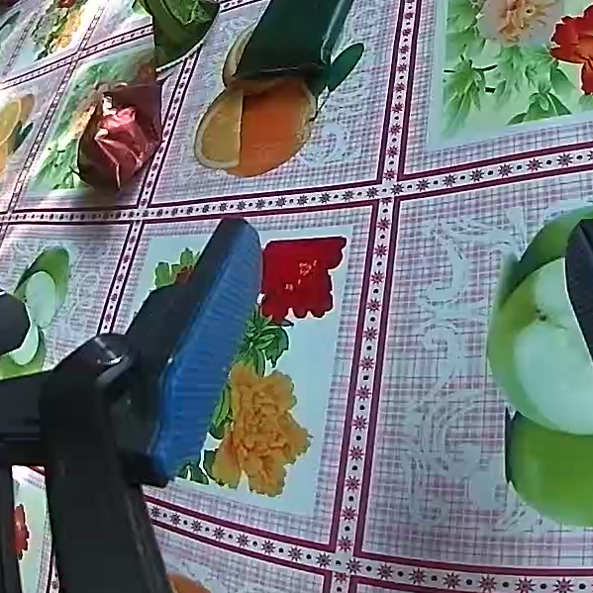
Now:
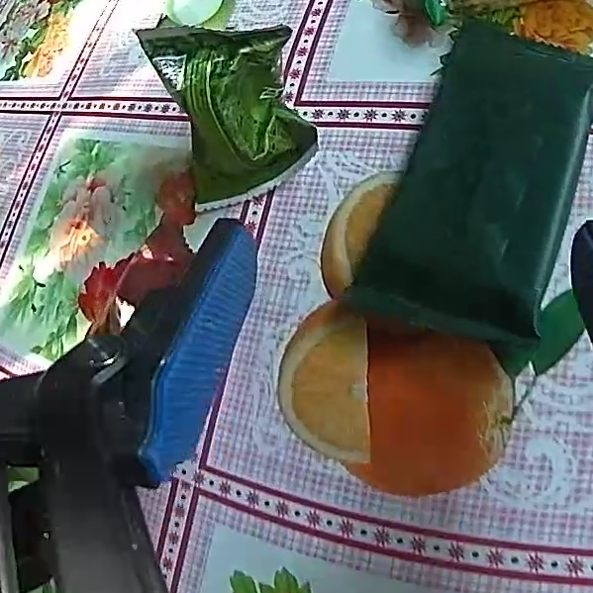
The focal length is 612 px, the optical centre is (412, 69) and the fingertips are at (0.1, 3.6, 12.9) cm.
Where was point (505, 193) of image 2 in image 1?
[310, 4]
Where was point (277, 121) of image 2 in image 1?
[199, 3]
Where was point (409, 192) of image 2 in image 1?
[265, 21]
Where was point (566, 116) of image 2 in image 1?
out of view
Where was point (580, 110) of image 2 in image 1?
out of view
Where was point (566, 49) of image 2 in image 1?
out of view
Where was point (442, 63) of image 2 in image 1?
out of view
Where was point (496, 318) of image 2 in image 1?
[303, 61]
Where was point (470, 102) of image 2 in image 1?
out of view
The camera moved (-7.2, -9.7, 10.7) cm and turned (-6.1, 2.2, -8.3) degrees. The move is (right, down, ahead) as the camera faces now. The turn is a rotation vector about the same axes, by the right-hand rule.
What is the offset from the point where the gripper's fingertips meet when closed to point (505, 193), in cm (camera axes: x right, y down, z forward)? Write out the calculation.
Same point in image 1: (310, 4)
Lens distortion: small
With the camera's turn undone = (310, 4) rotated by (6.1, -2.2, 8.3) degrees = (299, -80)
Parallax in y = -80 - 193 = -273 px
Pixels from centre = -80 - 69 = -149 px
Depth = (focal length * move down - pixels from centre * move ahead) / parallax = (612 * (-9.7) - (-149) * 10.7) / (-273) = (-5936.4 - (-1594.3)) / (-273) = -4342.1 / (-273) = 15.9 cm
Right of the camera = (x - centre x) * depth / focal length = (505 - 412) * 15.9 / 612 = 2.4 cm
Down from the camera = (y - centre y) * depth / focal length = (193 - 69) * 15.9 / 612 = 3.2 cm
Offset = (right, down, depth) - fingertips = (2.4, 3.2, 15.9) - (0.1, 3.6, 12.9) = (2.3, -0.4, 3.0) cm
Would closing now pinch that exact spot? no
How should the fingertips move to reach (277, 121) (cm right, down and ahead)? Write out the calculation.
Same point in image 1: (199, 3)
Lens distortion: small
With the camera's turn undone = (199, 3) rotated by (6.1, -2.2, 8.3) degrees = (185, -98)
Parallax in y = -98 - 121 = -219 px
Pixels from centre = -98 - 69 = -167 px
Depth = (focal length * move down - pixels from centre * move ahead) / parallax = (612 * (-9.7) - (-167) * 10.7) / (-219) = (-5936.4 - (-1786.9)) / (-219) = -4149.5 / (-219) = 18.9 cm
Right of the camera = (x - centre x) * depth / focal length = (277 - 412) * 18.9 / 612 = -4.2 cm
Down from the camera = (y - centre y) * depth / focal length = (121 - 69) * 18.9 / 612 = 1.6 cm
Offset = (right, down, depth) - fingertips = (-4.2, 1.6, 18.9) - (0.1, 3.6, 12.9) = (-4.3, -2.0, 6.0) cm
Would closing now pinch that exact spot? no
